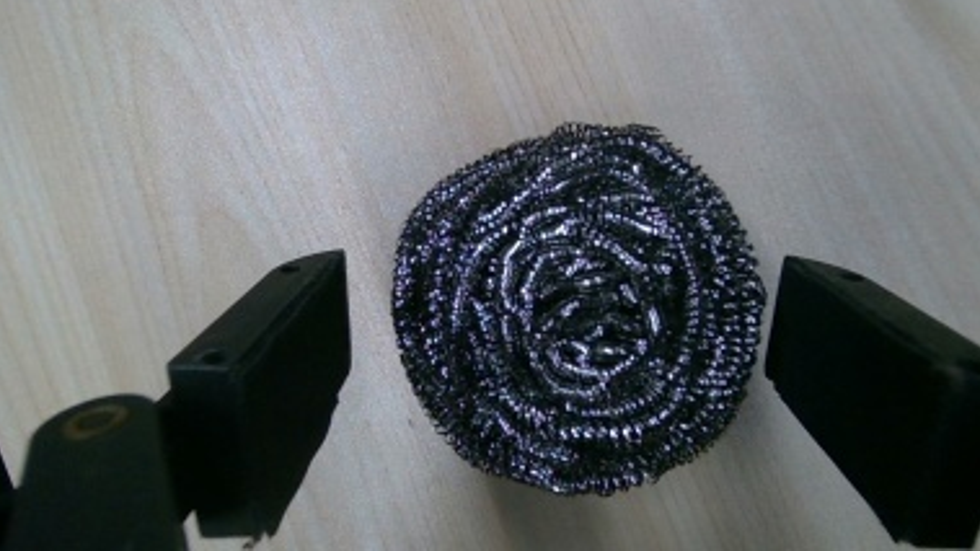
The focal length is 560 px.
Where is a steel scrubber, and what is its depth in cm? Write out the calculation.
Pixel: (580, 309)
Endpoints: (518, 142), (641, 483)
Size in pixels = √((641 - 518)² + (483 - 142)²) = 363 px
Real size ≈ 5.4 cm
Depth = focal length × real size / size in pixels = 560 × 5.4 / 363 = 8.3 cm
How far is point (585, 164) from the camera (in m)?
0.081
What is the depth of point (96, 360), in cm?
12.9
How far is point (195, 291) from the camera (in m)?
0.127
